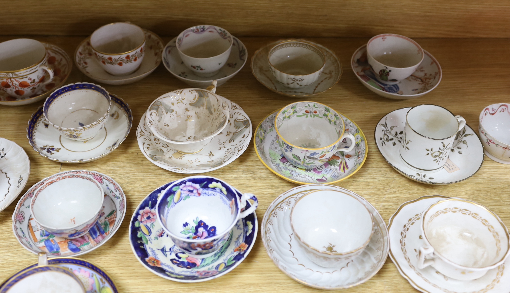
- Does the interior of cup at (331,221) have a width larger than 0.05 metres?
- Yes.
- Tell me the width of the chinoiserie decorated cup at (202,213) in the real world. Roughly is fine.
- 0.09 metres.
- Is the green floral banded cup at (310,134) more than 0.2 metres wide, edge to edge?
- No.
